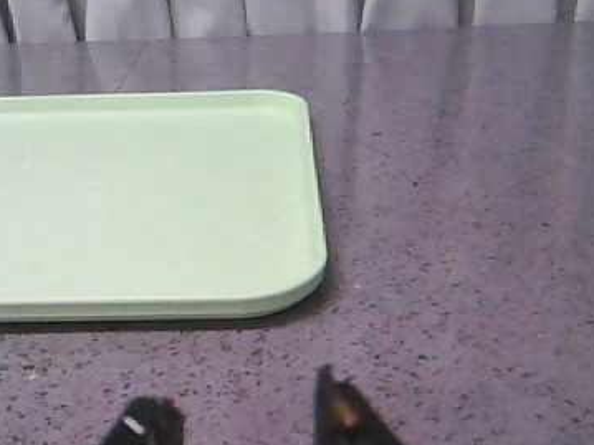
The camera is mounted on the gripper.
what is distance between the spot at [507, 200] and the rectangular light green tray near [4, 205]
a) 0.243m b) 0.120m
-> a)
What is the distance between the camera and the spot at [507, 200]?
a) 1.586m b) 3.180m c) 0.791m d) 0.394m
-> d)
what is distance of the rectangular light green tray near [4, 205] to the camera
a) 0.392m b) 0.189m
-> a)
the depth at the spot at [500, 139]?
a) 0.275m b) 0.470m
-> b)
